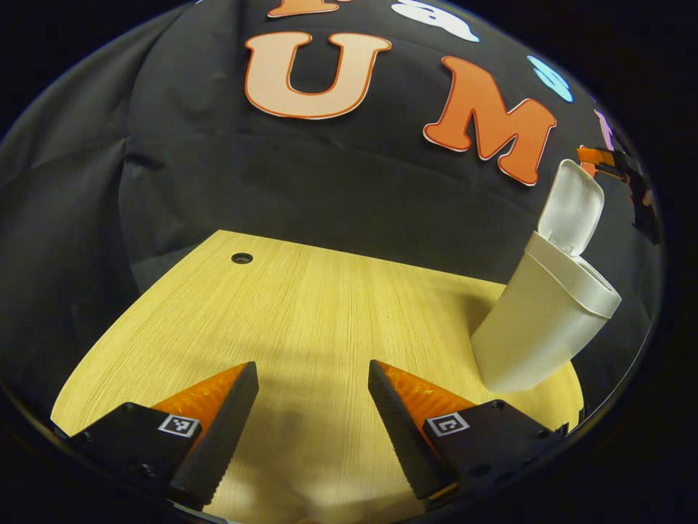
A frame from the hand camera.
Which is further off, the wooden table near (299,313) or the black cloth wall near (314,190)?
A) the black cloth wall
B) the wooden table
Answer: A
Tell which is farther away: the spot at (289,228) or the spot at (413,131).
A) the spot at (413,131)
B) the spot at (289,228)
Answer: B
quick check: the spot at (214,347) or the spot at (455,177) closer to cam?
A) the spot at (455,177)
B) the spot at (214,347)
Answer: B
